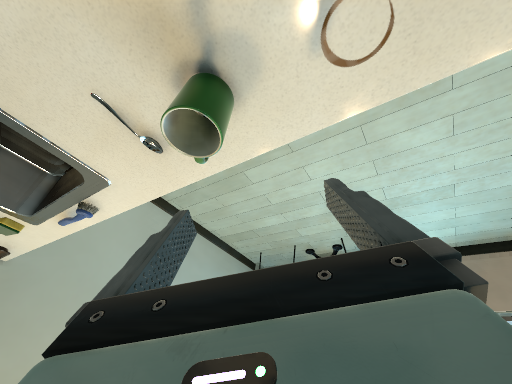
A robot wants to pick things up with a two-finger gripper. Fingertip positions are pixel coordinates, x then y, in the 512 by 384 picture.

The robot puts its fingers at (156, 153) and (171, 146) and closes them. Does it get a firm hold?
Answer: No

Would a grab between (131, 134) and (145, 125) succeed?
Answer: Yes

